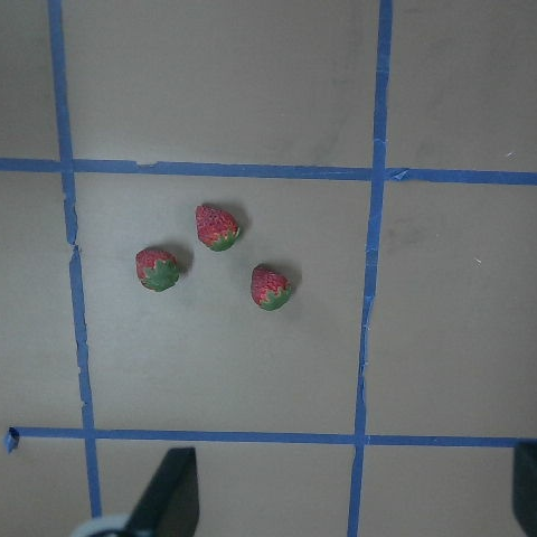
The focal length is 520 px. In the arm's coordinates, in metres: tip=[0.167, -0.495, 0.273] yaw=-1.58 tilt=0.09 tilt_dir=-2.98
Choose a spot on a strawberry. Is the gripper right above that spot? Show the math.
Strawberry: pixel (217, 228)
Going straight down, the gripper lands at: (324, 276)
Error right in the picture ≈ -0.080 m
Error up in the picture ≈ 0.044 m
Picture right, in the arm's axes = (cos(yaw), sin(yaw)) = (cos(-1.58), sin(-1.58)) = (-0.009, -1.000)
Picture up, in the arm's axes = (-sin(yaw), cos(yaw)) = (1.000, -0.009)
Move = error right * picture right + error up * picture up = -0.080 * (-0.009, -1.000) + 0.044 * (1.000, -0.009) = (0.045, 0.080) m
Goal = tip + move = (0.167, -0.495) + (0.045, 0.080) = (0.212, -0.415) m
Length of the move = sqrt(0.045^2 + 0.080^2) = 0.092 m
Lined up (within 0.02 m)? 0.092 >= 0.02, so no
